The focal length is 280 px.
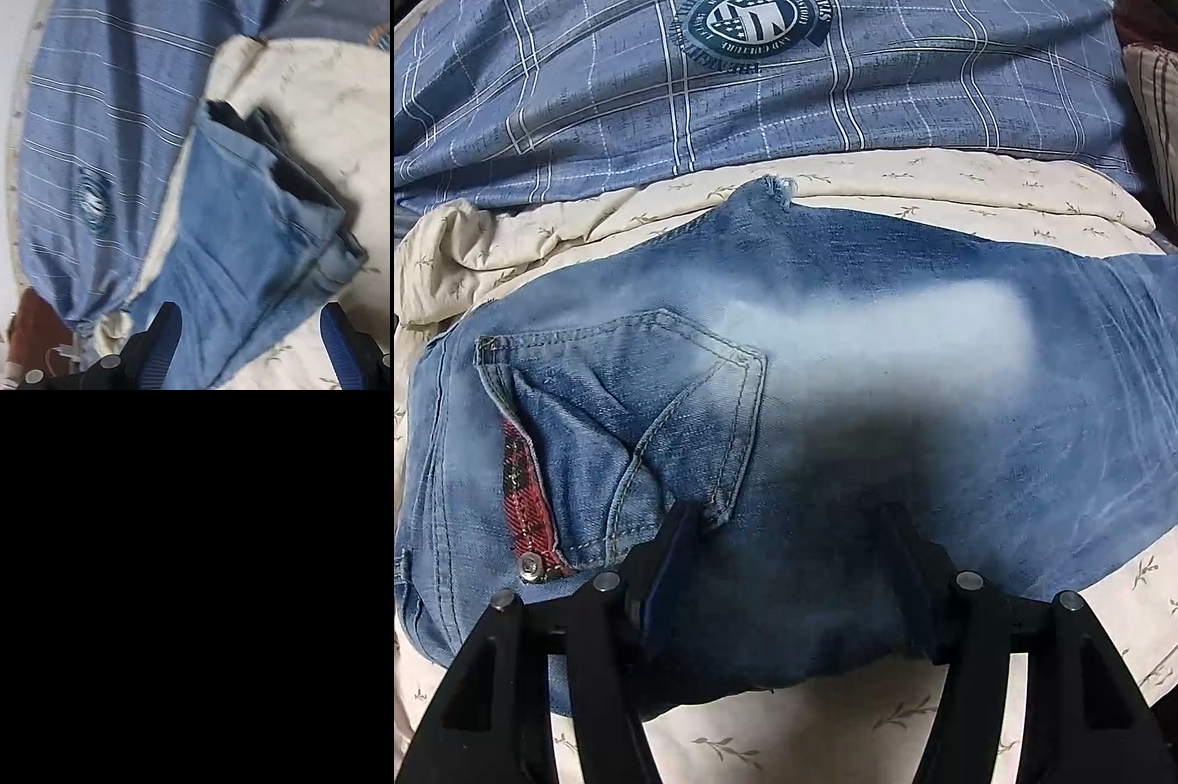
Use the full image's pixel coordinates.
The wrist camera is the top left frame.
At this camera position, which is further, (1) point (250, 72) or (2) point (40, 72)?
(2) point (40, 72)

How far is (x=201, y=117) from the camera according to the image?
0.640ft

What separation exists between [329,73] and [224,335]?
0.182 meters

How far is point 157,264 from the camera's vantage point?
460 mm

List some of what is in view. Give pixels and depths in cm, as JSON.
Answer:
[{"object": "jeans", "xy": [240, 229], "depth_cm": 17.8}]

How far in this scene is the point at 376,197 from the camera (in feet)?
0.335

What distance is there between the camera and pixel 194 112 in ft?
1.406

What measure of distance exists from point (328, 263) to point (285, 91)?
139 mm

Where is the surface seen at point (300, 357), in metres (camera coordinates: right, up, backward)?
(0.054, -0.086, -0.122)

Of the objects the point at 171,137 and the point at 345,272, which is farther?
the point at 171,137

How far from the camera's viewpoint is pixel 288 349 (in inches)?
5.19

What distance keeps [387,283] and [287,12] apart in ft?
0.960

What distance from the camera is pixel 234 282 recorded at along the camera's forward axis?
17.6 cm

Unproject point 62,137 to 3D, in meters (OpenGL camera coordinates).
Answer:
(-0.293, 0.132, -0.555)

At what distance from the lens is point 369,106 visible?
0.115 meters

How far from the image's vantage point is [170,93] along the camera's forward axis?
1.412 ft

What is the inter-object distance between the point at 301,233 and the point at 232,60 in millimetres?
238

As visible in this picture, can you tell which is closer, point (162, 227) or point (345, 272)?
point (345, 272)
